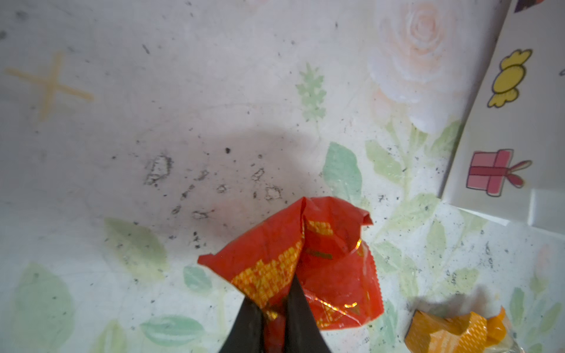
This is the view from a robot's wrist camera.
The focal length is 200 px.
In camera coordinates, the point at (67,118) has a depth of 9.9 cm.
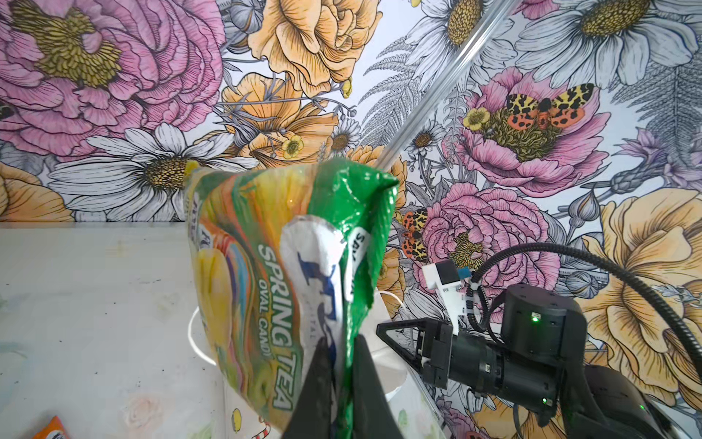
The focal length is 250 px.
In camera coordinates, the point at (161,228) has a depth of 54.9 cm.
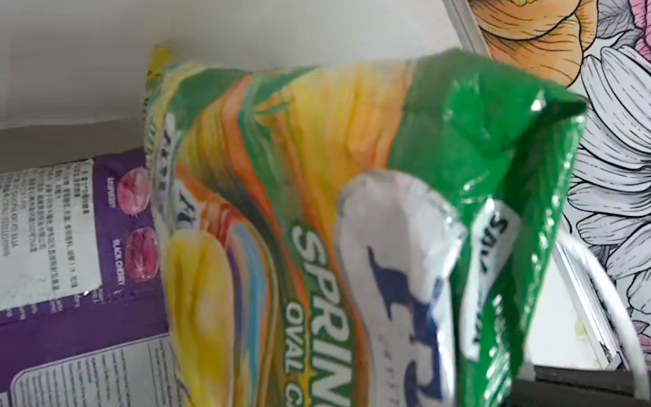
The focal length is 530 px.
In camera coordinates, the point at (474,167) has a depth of 7.5 cm.
